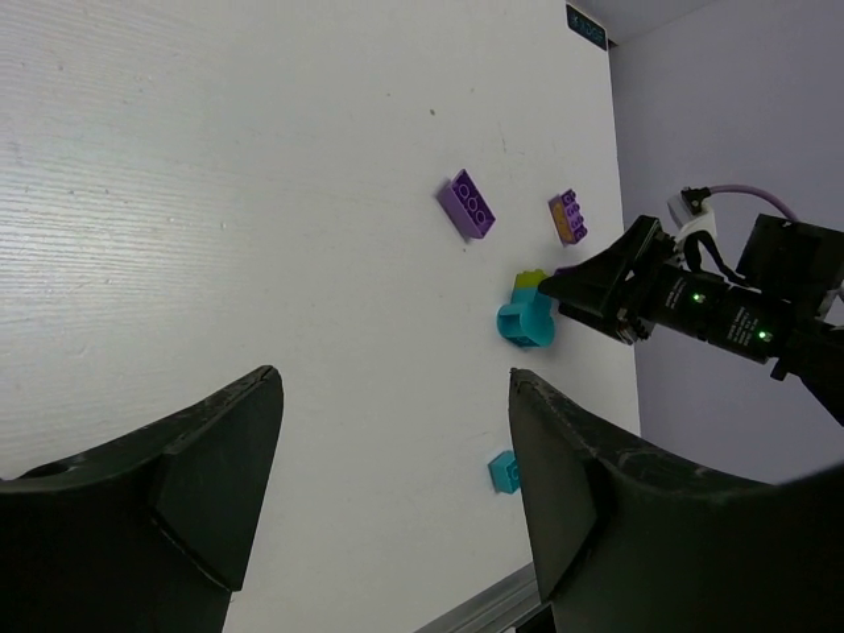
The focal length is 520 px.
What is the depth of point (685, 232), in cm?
48.0
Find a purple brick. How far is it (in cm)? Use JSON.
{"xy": [462, 201], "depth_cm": 50.2}
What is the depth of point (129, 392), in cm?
31.7
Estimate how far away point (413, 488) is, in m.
0.47
